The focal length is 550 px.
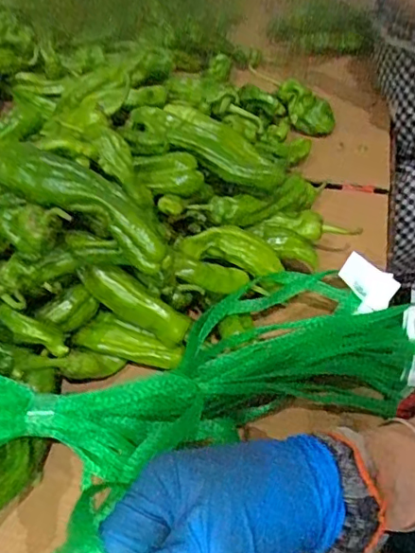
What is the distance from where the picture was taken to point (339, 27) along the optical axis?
3.216 ft

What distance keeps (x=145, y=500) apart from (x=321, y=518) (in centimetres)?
7.6

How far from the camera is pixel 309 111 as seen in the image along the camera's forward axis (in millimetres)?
819

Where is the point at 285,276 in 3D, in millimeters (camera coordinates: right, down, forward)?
(80, 0, 567)

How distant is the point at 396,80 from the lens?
32.72 inches

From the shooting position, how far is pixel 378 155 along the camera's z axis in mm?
797

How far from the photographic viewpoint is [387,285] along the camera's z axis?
1.818ft

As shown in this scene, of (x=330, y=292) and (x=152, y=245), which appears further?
(x=330, y=292)

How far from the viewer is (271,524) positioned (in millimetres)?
220

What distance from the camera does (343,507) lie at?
0.760 ft

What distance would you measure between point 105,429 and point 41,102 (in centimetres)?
56.9

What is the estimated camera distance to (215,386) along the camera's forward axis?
18.14 inches

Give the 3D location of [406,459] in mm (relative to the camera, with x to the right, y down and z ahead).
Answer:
(101, 92, 268)

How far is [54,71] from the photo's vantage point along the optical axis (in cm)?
87.9

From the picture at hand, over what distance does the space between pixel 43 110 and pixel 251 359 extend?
54.1 centimetres

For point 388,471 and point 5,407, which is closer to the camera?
point 388,471

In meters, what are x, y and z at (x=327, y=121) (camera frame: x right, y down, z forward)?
(0.176, -0.225, 0.825)

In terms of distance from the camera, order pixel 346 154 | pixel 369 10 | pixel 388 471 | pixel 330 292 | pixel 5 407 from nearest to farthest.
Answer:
pixel 388 471, pixel 5 407, pixel 330 292, pixel 346 154, pixel 369 10

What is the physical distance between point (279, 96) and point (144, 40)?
32.5cm

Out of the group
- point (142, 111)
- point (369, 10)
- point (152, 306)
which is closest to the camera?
point (152, 306)

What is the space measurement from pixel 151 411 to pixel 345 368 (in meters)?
0.19

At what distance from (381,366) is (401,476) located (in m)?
0.27
